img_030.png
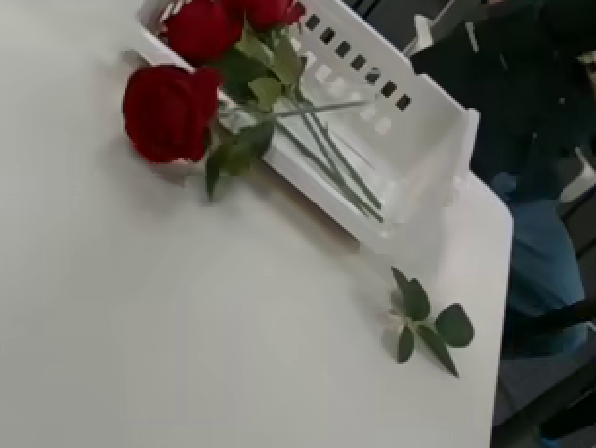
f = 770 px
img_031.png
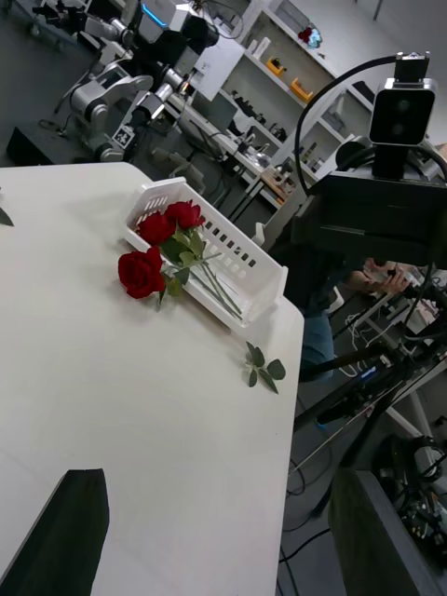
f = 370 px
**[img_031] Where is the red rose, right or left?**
Left.

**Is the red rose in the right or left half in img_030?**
Left.

